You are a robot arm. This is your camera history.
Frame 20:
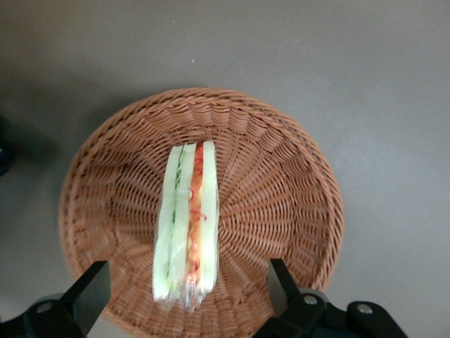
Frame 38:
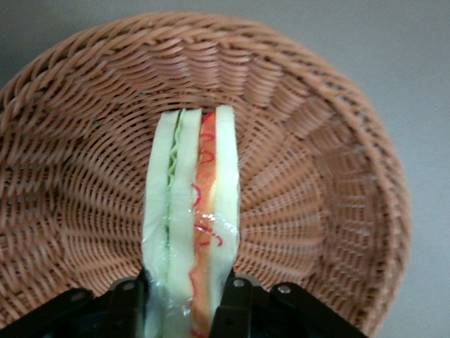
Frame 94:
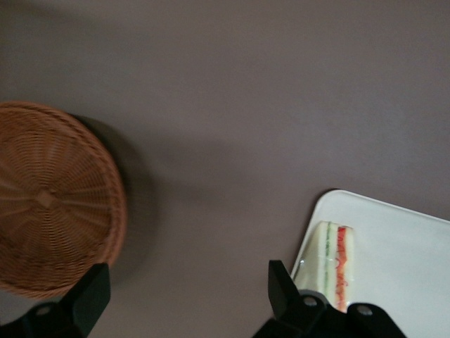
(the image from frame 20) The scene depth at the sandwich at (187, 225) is 23 cm.
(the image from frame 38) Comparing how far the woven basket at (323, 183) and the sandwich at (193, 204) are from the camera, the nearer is the sandwich.
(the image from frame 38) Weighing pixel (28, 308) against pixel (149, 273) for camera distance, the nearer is pixel (149, 273).
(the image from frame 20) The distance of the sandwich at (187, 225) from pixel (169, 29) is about 21 cm.
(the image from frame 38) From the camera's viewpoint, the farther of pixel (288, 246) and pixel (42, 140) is pixel (288, 246).
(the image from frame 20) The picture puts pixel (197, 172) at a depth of 26 cm.
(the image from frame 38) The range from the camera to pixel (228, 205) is 13 cm.
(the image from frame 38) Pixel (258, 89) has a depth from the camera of 18 cm.
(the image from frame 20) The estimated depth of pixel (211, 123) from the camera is 29 cm.
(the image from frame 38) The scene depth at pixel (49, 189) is 20 cm.
